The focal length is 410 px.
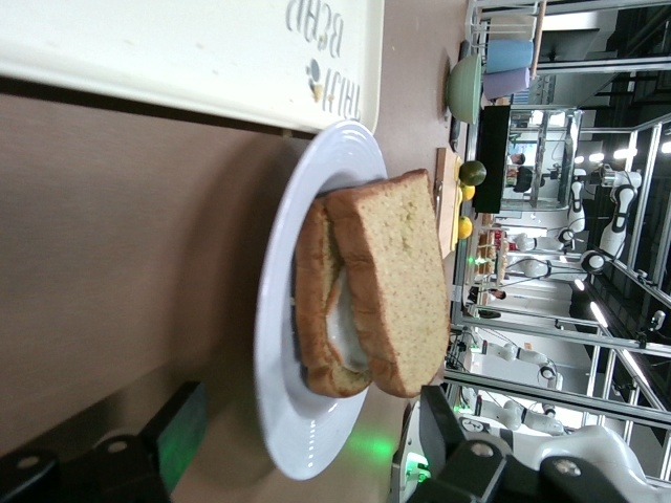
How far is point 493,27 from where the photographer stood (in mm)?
1028

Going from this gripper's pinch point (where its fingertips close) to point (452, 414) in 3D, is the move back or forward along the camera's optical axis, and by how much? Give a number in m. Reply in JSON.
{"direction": "back", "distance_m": 0.035}

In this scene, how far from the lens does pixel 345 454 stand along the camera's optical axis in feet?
1.362

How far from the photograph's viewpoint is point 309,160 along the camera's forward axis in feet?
0.625

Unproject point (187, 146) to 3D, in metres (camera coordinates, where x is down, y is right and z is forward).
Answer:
(-0.045, -0.061, 0.164)

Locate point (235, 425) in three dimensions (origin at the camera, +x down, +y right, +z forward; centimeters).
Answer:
(9.1, -5.5, 21.7)

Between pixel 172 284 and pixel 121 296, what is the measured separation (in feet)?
0.081

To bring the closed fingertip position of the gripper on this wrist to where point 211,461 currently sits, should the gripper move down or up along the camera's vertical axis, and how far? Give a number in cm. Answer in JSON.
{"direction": "down", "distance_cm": 3.9}

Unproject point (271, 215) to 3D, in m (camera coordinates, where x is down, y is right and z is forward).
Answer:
(-0.023, -0.038, 0.231)

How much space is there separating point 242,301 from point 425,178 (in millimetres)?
165

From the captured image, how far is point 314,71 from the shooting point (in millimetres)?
258

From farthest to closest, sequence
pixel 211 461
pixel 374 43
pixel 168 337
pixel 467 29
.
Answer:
pixel 467 29 > pixel 374 43 > pixel 211 461 > pixel 168 337

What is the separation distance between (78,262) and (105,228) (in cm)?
1.4

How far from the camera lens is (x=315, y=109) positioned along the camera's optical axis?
10.47 inches

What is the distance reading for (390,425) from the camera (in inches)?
24.43

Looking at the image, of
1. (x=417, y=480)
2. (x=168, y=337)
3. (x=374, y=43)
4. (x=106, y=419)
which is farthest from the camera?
(x=417, y=480)

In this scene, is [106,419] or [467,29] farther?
[467,29]

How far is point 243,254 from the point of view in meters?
0.209

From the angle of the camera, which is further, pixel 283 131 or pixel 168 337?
pixel 283 131

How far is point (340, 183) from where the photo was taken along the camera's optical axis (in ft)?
0.845

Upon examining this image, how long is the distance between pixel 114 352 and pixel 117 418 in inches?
0.99

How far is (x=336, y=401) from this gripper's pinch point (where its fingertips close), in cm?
13.1

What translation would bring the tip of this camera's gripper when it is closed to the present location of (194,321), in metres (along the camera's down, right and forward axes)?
(-0.034, -0.053, 0.014)

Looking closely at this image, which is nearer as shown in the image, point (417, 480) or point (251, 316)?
point (251, 316)

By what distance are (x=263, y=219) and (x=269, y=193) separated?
1.6cm

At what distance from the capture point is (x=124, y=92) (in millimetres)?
123

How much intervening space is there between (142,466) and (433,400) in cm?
8.9
